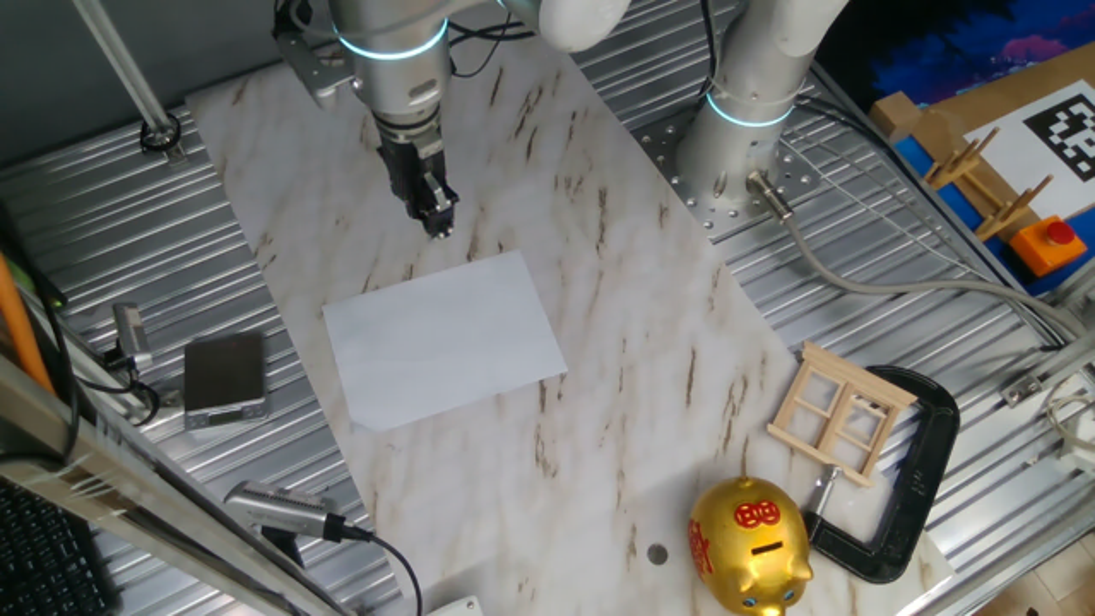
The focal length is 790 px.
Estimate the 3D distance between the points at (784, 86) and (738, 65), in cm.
6.6
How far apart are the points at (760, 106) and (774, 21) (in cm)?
14.6
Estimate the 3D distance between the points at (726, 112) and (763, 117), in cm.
5.1
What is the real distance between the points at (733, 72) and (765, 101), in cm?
5.9
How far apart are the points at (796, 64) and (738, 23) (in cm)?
8.9
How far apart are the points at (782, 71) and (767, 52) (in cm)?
3.8
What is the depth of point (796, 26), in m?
0.912
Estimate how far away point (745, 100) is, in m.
1.040
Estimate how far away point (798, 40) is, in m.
0.939
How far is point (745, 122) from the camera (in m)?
1.073
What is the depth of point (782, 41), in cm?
94.0
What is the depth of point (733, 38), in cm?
99.5
